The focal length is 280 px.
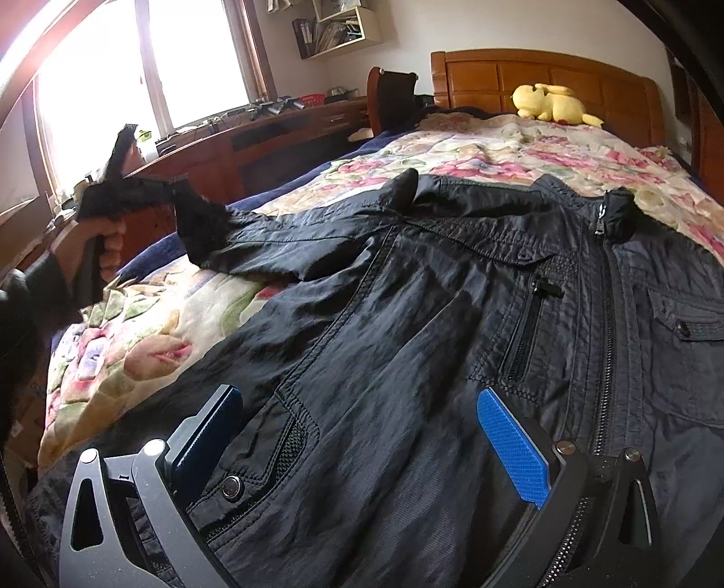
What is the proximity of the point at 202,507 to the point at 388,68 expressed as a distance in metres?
2.088

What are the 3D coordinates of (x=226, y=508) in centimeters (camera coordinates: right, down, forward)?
(-8.1, 12.0, 12.1)

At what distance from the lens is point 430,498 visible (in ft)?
0.386

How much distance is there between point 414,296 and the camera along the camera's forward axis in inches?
9.41

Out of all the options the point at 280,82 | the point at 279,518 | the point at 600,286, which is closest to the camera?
the point at 279,518

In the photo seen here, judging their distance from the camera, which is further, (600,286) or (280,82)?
(280,82)

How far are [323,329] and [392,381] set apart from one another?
8.1cm

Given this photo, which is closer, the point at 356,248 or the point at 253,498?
the point at 253,498

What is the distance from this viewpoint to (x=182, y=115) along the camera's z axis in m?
1.023

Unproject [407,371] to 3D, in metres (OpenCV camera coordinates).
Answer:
(0.031, 0.044, 0.189)

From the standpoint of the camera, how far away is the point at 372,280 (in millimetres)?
266

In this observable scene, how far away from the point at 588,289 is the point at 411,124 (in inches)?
50.17

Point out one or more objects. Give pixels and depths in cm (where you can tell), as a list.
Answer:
- bed (521, 149)
- black jacket (453, 326): 20.8 cm

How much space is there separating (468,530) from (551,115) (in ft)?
4.734

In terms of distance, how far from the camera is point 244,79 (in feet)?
3.888

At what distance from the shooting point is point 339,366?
0.666 feet

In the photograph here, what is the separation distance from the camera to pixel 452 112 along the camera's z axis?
3.931ft

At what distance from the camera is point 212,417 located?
82mm
